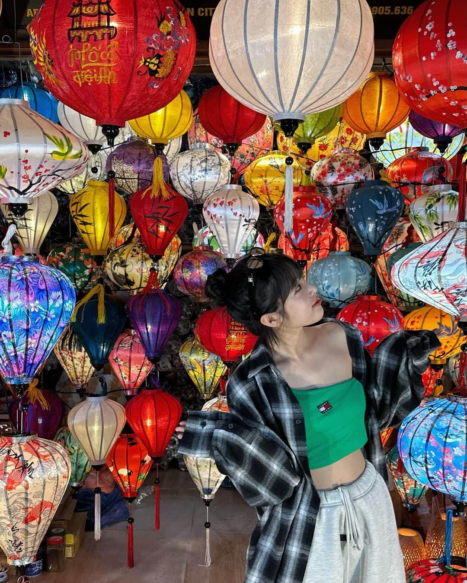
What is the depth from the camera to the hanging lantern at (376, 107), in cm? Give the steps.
Edges: (394, 81), (351, 128)
Actual span across the view ≈ 23.8 cm
Span in pixels = √((394 − 351)² + (128 − 81)²) = 64 px
Focal length ≈ 570 px
Distance from the camera = focal length × actual span / span in pixels = 570 × 23.8 / 64 = 212.0 cm
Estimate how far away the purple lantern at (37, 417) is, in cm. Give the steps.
Edges: (8, 414), (65, 414)
Actual span across the view ≈ 25.1 cm
Span in pixels = 65 − 8 = 57 px
Distance from the camera = focal length × actual span / span in pixels = 570 × 25.1 / 57 = 251.0 cm
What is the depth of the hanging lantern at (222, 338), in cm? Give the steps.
Edges: (201, 314), (246, 355)
Actual span across the view ≈ 24.1 cm
Span in pixels = √((246 − 201)² + (355 − 314)²) = 61 px
Distance from the camera = focal length × actual span / span in pixels = 570 × 24.1 / 61 = 225.2 cm
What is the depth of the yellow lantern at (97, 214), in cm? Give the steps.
Edges: (97, 180), (97, 256)
Actual span across the view ≈ 31.8 cm
Span in pixels = 256 − 180 = 76 px
Distance from the camera = focal length × actual span / span in pixels = 570 × 31.8 / 76 = 238.5 cm
